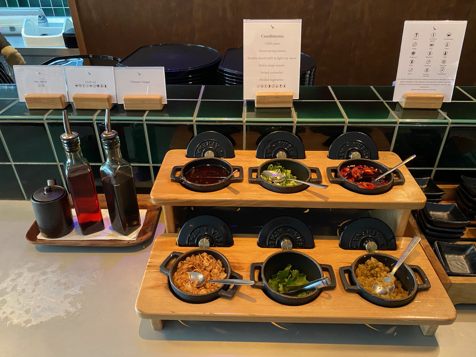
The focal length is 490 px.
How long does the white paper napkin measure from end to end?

8.6 inches

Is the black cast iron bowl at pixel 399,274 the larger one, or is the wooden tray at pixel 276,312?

The wooden tray

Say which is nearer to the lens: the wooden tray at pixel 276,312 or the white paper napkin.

The wooden tray

